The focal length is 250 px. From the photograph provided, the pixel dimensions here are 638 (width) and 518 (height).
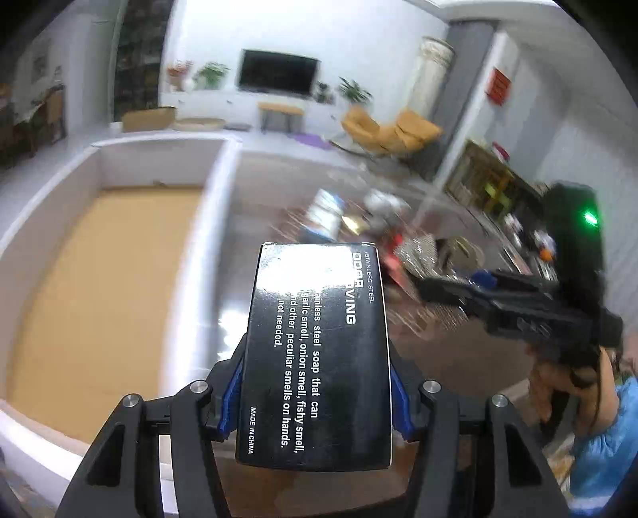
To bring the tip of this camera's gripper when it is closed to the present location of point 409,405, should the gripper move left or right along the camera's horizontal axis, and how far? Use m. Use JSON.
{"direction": "right", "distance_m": 0.033}

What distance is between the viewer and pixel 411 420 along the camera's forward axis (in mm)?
64

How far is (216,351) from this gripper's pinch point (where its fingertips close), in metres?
0.136

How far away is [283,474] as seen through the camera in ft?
0.513

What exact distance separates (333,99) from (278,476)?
3.238 m

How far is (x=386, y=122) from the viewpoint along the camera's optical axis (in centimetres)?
260.6

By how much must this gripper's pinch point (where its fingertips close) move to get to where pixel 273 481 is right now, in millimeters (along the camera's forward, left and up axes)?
(20, 32, -138)

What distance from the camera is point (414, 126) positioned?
6.479ft

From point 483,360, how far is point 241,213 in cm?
44.2

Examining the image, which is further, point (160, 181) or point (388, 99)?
point (388, 99)

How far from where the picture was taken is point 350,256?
115 millimetres

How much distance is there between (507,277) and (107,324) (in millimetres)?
410

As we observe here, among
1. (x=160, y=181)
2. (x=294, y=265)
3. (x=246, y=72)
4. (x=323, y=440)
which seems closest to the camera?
(x=323, y=440)

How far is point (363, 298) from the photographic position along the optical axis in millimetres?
102

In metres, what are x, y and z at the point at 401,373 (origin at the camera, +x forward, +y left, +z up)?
(0.084, -0.034, -0.038)

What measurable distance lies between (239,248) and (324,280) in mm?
241

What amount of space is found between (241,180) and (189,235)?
0.613ft

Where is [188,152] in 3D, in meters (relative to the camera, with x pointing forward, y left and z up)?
(0.339, 0.210, 0.210)

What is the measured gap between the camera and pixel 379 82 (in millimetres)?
2202

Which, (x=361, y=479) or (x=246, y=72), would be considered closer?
(x=361, y=479)

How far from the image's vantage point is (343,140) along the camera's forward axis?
2281 mm

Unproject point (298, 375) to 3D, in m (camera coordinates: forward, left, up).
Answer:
(0.084, 0.005, -0.036)

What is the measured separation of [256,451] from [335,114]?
10.128 ft

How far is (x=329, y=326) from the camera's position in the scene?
0.313 feet

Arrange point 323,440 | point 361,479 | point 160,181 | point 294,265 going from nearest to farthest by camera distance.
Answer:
1. point 323,440
2. point 294,265
3. point 361,479
4. point 160,181

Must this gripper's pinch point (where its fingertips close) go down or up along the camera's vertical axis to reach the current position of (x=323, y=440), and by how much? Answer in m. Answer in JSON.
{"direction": "down", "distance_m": 0.022}

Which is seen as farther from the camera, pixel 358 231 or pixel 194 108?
pixel 194 108
